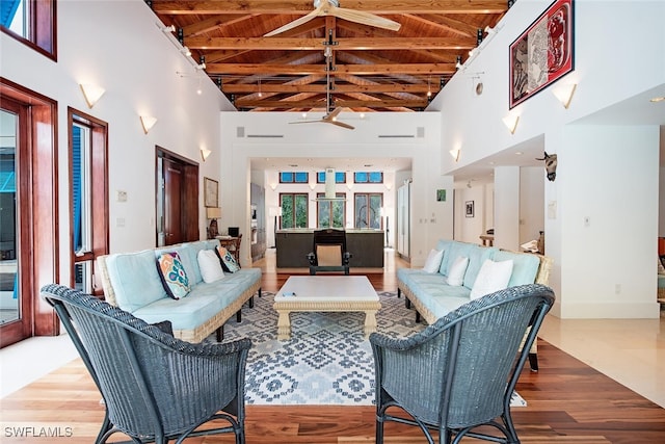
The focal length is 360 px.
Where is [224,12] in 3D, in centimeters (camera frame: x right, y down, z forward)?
(-159, -308, 523)

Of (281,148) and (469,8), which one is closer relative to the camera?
(469,8)

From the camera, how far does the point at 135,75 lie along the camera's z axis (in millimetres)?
4758

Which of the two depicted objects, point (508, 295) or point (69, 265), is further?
point (69, 265)

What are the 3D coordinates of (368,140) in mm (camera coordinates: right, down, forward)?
(882, -1993, 8734)

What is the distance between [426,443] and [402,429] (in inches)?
6.4

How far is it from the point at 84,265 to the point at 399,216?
337 inches

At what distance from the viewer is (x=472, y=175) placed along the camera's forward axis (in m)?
8.66

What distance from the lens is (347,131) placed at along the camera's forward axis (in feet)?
28.6

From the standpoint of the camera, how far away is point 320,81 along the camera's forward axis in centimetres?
958

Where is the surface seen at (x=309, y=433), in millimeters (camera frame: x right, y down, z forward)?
(-129, 1160, 1953)

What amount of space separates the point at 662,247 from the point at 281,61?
7.71 metres

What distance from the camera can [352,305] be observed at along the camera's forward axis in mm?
3354

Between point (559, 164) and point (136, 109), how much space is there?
5.41 metres

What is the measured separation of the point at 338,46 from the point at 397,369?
19.7 ft

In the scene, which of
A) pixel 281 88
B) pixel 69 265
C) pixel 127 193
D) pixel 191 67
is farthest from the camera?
pixel 281 88

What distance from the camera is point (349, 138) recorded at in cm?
873

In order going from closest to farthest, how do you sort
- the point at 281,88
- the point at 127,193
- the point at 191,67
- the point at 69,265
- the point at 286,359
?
the point at 286,359
the point at 69,265
the point at 127,193
the point at 191,67
the point at 281,88

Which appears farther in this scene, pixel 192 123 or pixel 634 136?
pixel 192 123

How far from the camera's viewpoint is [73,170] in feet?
12.1

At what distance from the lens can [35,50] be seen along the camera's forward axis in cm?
313

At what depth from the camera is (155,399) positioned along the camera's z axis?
1.38 metres

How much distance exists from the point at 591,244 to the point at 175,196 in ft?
21.0
